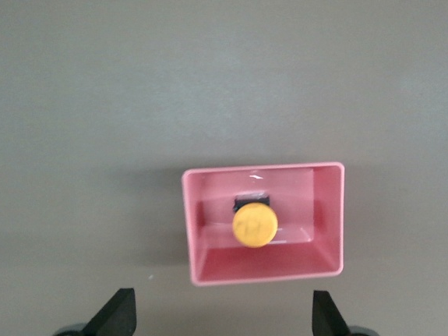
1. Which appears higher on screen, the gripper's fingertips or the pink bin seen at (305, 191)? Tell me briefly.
The pink bin seen at (305, 191) is higher in the photo.
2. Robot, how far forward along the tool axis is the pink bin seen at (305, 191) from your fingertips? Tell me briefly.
Around 0.19 m to go.
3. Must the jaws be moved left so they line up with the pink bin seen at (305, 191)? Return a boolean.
False
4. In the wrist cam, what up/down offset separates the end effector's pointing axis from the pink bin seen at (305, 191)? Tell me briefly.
Should be 0.03 m up.
